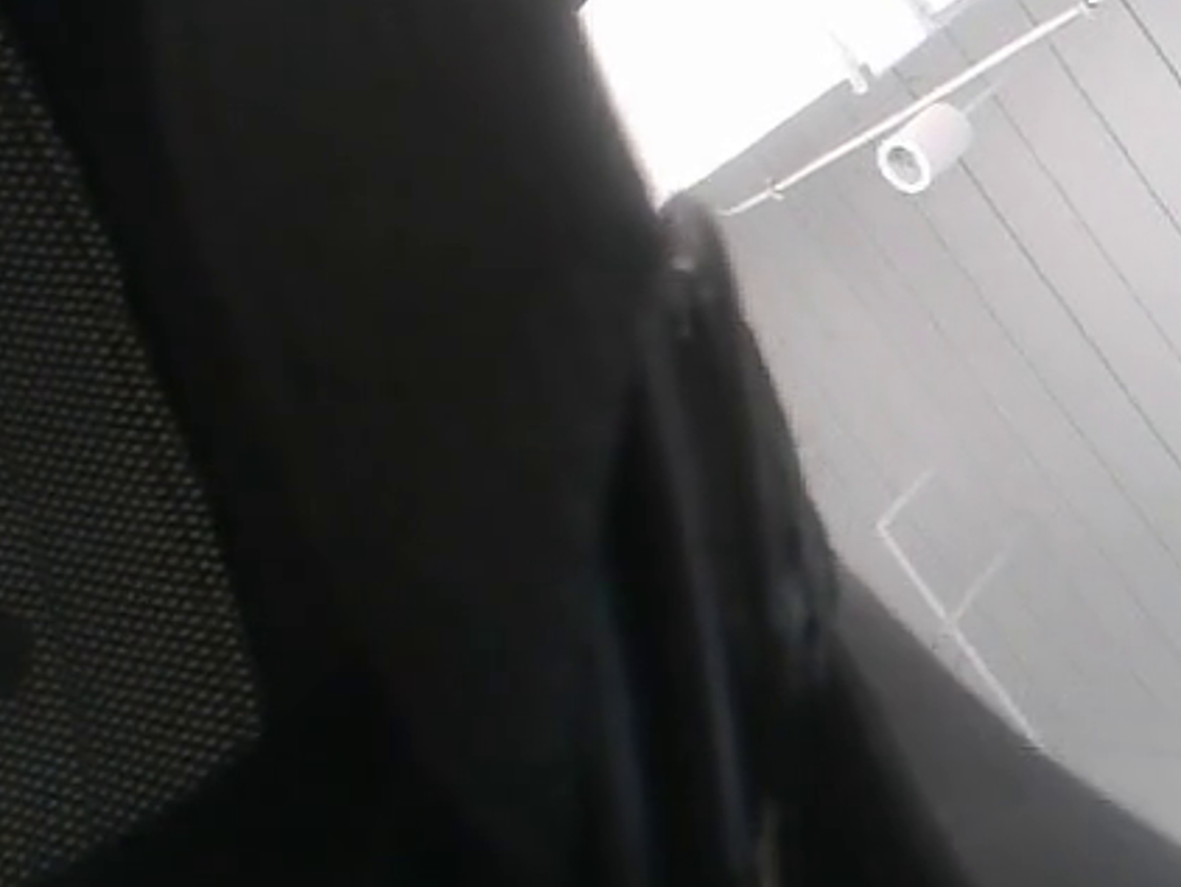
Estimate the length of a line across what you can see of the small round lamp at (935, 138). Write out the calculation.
Physical size ≈ 17.4 cm
Opposite edges: (888, 177), (964, 115)
Size in pixels = √((964 − 888)² + (177 − 115)²) = 98 px
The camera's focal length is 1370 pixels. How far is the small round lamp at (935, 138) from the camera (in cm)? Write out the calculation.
Distance = focal length × physical size ÷ size in pixels = 1370 × 17.4 ÷ 98 = 243.2 cm
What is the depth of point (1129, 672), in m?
4.35
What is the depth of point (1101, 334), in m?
3.80
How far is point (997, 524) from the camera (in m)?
4.41
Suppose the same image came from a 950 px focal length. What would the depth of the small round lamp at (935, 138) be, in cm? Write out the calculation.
Distance = focal length × physical size ÷ size in pixels = 950 × 17.4 ÷ 98 = 168.7 cm
